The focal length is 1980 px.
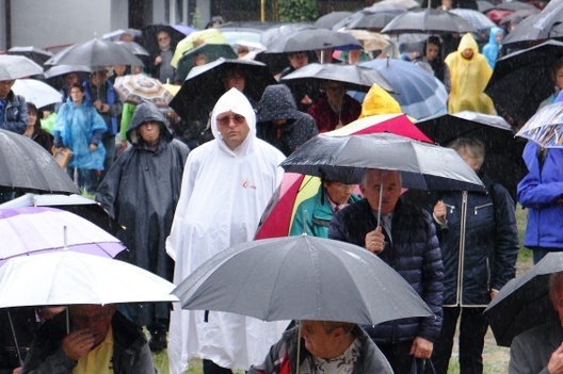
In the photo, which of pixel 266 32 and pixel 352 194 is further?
pixel 266 32

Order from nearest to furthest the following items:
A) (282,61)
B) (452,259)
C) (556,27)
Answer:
(452,259)
(556,27)
(282,61)

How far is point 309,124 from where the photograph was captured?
15.1m

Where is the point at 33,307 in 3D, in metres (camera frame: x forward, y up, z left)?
(9.18, -0.56, 1.15)

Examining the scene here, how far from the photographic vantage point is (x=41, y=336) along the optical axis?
862 cm

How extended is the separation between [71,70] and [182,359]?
16.2 metres

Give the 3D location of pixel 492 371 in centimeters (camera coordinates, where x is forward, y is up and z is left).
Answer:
(1516, -141, -161)

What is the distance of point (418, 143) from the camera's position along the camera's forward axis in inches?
396

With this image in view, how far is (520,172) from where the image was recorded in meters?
13.4

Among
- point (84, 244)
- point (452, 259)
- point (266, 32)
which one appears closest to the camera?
point (84, 244)

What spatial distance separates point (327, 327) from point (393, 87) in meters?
12.5

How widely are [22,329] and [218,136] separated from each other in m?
3.84

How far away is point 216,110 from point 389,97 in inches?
67.0

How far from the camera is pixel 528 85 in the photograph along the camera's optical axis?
1587 cm

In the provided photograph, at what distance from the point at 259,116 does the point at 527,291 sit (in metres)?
6.78

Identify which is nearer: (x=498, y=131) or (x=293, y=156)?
(x=293, y=156)

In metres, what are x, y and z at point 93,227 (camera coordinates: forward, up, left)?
(9.80, -0.20, 0.93)

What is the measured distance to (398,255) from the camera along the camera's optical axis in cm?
1026

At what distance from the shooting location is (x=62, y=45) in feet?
156

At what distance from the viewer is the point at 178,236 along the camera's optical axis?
1301 centimetres

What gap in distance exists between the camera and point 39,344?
28.2ft

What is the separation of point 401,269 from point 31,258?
258cm
